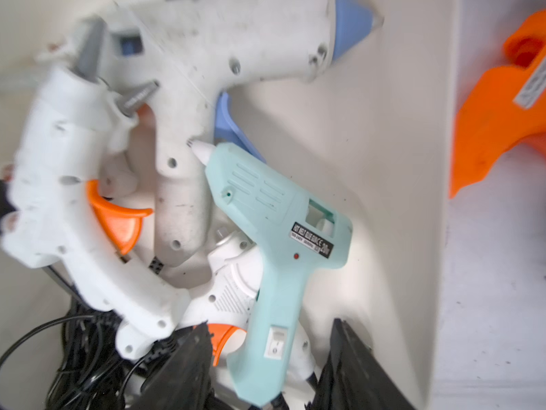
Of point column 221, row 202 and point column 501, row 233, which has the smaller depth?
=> point column 221, row 202
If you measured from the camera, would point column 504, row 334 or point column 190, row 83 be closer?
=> point column 190, row 83
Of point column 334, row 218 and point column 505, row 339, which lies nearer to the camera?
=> point column 334, row 218
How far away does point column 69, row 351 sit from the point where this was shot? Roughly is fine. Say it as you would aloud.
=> seven inches
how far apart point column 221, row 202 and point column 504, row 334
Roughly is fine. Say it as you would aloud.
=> eight inches
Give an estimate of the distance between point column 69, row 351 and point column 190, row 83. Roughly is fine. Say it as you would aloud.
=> eight inches
